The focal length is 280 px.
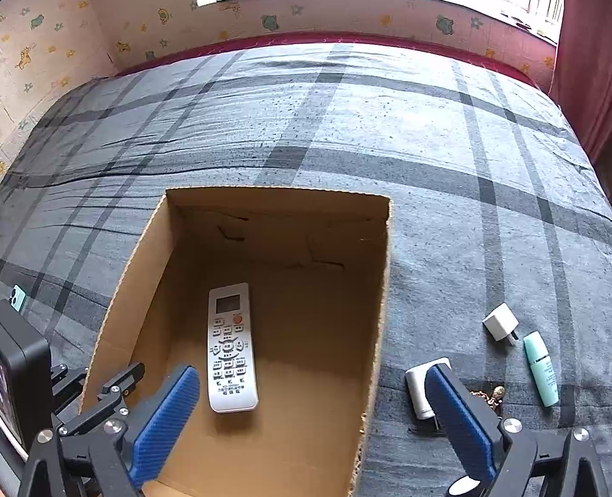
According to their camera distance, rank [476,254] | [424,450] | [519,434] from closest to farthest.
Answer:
[519,434], [424,450], [476,254]

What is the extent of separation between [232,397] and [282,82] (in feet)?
2.044

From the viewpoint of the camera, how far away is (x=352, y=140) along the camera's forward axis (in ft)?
1.415

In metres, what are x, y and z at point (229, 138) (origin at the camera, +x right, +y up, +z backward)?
(-0.138, 0.204, -0.476)

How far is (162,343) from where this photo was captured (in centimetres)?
26.2

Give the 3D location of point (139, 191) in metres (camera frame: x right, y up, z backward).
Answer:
(-0.298, 0.112, -0.441)

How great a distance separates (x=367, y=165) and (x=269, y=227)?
0.664 feet

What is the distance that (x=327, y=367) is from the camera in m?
0.253

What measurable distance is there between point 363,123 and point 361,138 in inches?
2.01

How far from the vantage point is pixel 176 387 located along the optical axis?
8.8 centimetres

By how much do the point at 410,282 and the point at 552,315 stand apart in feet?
0.664

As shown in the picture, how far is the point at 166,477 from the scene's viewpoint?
0.196m

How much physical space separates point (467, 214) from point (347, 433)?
0.308 metres

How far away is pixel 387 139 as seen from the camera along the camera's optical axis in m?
0.428

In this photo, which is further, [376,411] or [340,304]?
[340,304]

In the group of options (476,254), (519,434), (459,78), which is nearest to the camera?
(519,434)

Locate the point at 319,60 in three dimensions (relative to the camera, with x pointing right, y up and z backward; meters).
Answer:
(0.031, 0.483, -0.605)

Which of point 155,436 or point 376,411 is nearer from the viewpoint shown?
point 155,436

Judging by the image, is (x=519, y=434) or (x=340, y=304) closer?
(x=519, y=434)

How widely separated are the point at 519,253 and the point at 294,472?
1.217 ft

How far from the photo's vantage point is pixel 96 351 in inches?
6.75

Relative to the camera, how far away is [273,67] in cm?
61.7

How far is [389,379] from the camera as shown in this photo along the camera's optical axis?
0.788ft
